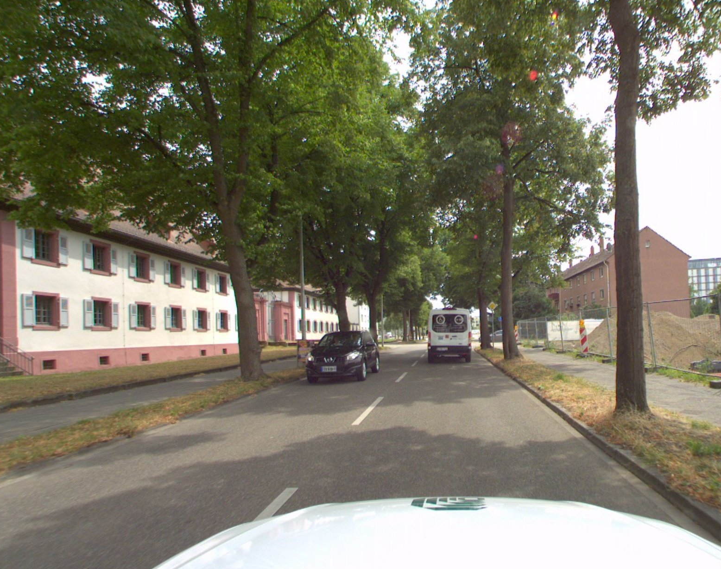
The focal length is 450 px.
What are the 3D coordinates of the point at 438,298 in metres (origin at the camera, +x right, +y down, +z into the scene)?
(11.85, 2.10, 65.49)

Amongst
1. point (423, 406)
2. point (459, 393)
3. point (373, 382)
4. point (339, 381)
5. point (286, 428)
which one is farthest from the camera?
point (339, 381)

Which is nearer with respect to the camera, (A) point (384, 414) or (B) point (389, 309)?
(A) point (384, 414)

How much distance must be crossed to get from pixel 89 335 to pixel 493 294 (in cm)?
2234

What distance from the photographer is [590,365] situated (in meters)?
14.3

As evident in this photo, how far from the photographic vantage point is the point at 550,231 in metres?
19.9

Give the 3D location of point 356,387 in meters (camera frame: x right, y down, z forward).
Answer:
(-0.03, 2.79, 12.36)

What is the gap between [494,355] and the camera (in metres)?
22.9

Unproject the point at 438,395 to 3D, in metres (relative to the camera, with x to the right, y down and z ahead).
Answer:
(1.82, 2.51, 9.97)

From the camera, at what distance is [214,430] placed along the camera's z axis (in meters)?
7.76

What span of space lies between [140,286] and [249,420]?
23909mm

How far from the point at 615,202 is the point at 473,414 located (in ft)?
13.5

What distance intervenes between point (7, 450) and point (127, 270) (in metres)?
23.5

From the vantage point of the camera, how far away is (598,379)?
1052 cm

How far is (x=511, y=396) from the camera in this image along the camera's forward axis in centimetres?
951

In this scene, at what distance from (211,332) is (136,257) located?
8919 mm

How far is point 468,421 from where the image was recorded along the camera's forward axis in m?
7.01

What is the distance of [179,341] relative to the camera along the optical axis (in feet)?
108

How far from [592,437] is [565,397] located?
2.80 m

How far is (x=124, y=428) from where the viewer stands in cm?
770

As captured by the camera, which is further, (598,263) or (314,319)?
(314,319)

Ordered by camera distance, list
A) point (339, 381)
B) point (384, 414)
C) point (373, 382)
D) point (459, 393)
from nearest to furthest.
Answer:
point (384, 414)
point (459, 393)
point (373, 382)
point (339, 381)

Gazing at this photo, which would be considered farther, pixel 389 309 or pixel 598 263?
pixel 389 309
